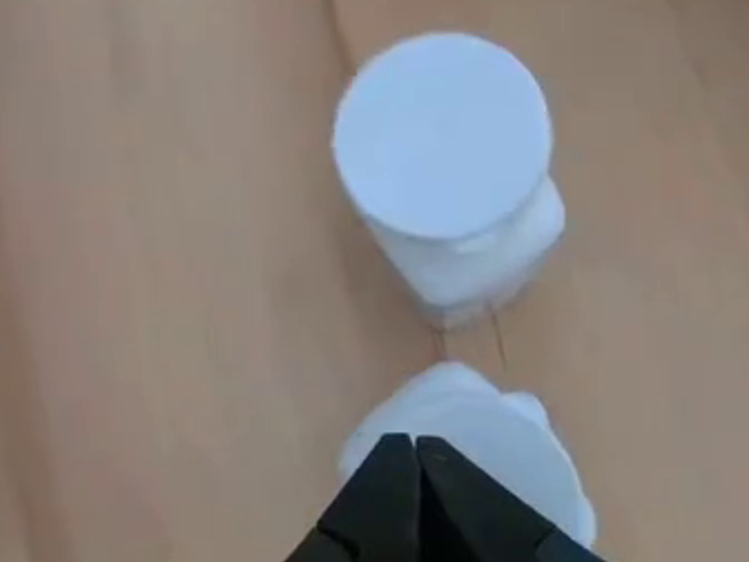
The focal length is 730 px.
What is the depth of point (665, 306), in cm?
20.0
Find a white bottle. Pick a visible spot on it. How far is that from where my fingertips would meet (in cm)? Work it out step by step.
Where the fingertips would meet: at (419, 460), depth ≈ 10.9 cm
White bottle: at (442, 134), depth ≈ 13.0 cm
Ahead = object depth − fingertip depth = 13.0 − 10.9 = 2.1 cm
Right of the fingertips ≈ 0.6 cm
Down from the fingertips ≈ -5.5 cm
Distance = √(ahead² + right² + down²) = √(2.1² + 0.6² + (-5.5)²) = 5.9 cm
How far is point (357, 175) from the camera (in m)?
0.132
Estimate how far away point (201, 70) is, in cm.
22.9
